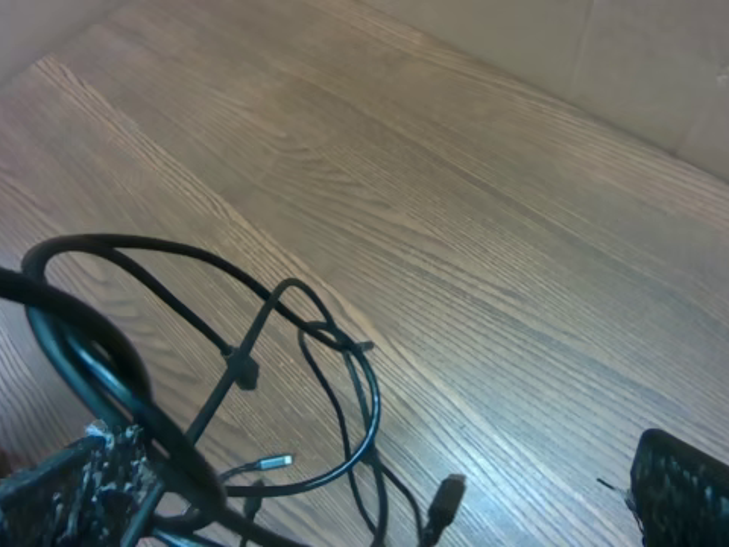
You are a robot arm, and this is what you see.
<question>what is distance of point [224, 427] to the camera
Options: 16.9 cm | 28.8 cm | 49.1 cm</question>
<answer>49.1 cm</answer>
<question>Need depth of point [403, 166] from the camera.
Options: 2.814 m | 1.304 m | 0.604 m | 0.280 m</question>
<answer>0.604 m</answer>
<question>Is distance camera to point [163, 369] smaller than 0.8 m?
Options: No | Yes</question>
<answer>Yes</answer>
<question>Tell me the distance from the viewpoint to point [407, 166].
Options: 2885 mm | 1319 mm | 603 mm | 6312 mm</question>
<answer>603 mm</answer>
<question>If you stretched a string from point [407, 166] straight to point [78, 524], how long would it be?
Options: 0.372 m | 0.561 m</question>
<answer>0.561 m</answer>
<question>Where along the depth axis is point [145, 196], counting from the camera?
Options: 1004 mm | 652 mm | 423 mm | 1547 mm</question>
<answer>652 mm</answer>
